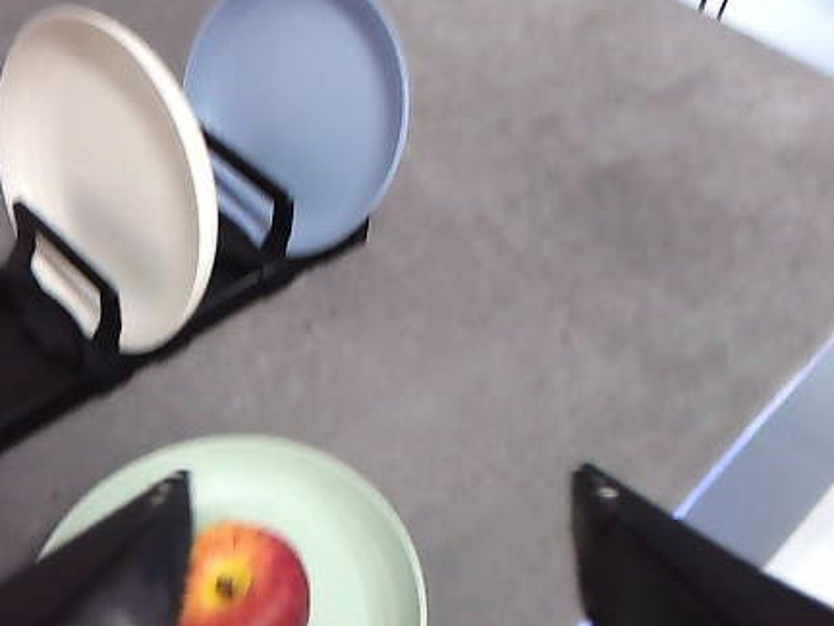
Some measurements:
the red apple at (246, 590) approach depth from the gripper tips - 23 centimeters
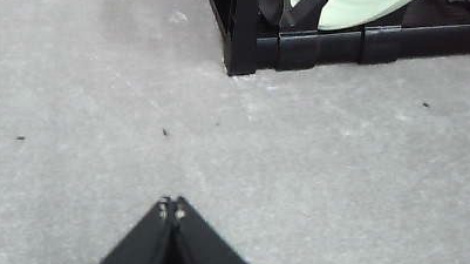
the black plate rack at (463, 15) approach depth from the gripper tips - 22 centimeters
